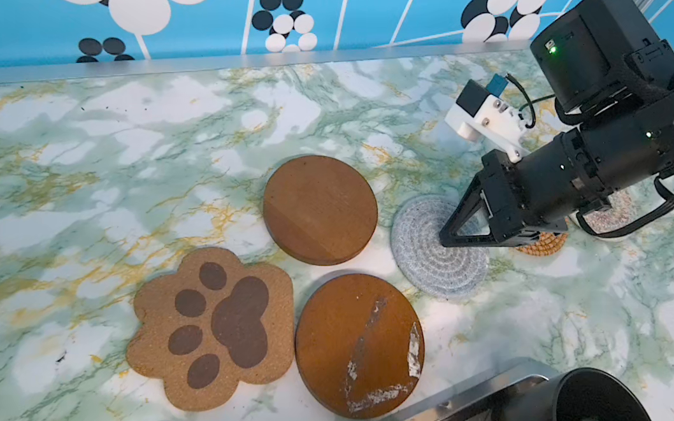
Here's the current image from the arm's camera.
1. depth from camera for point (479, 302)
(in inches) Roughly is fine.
16 inches.
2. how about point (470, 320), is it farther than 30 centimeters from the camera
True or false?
True.
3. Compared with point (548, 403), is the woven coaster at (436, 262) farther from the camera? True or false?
True.
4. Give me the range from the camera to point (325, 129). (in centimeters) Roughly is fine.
47 centimeters.
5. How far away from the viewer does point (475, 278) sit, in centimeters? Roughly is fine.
41 centimeters.
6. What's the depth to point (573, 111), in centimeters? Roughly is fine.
32 centimeters.
